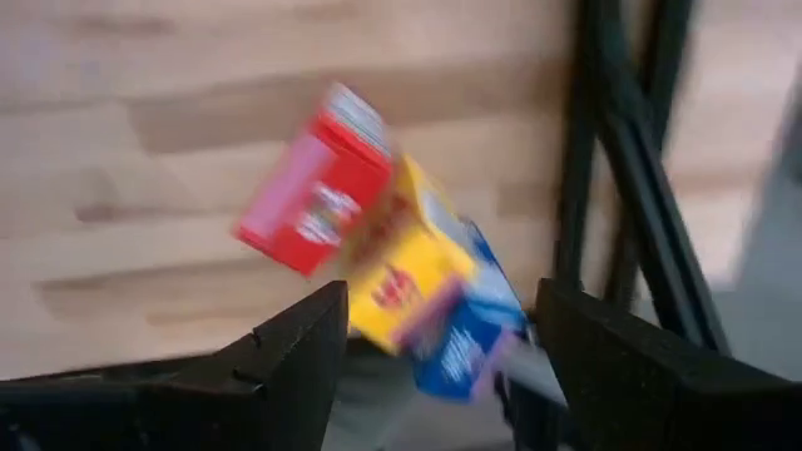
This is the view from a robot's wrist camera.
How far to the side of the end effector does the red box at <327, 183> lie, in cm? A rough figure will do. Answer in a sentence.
The arm's lateral step to align the jaws with the red box at <327, 183> is 5 cm to the left.
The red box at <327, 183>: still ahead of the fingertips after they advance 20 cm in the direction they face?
No
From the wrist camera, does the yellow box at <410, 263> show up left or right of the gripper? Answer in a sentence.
Measured against the claw, the yellow box at <410, 263> lies left.
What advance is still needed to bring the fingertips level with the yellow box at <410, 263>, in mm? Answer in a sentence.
The approach depth from the fingertips to the yellow box at <410, 263> is about 85 mm.
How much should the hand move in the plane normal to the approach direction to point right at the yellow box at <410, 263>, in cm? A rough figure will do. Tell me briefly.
You'd move 1 cm to the left and 3 cm down.
